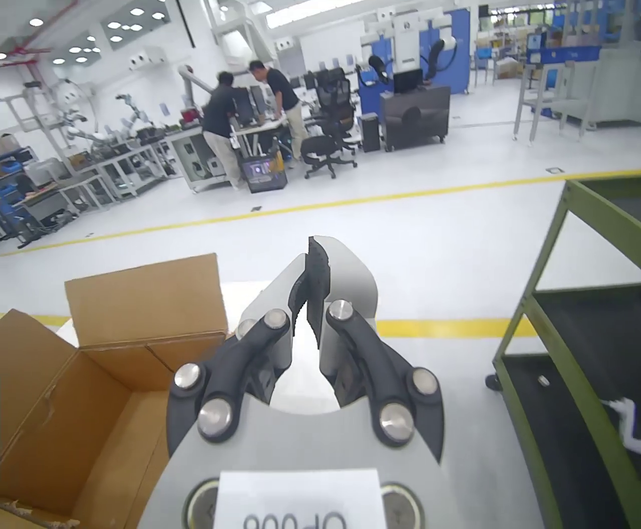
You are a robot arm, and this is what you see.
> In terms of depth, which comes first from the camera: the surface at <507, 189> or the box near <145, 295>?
box near <145, 295>
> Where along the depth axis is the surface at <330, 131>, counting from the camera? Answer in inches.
114.3
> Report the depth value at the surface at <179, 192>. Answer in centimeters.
403.1
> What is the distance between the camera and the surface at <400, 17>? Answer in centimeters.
274.0
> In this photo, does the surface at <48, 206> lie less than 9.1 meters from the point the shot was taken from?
yep
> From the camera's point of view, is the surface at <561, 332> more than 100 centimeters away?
nope
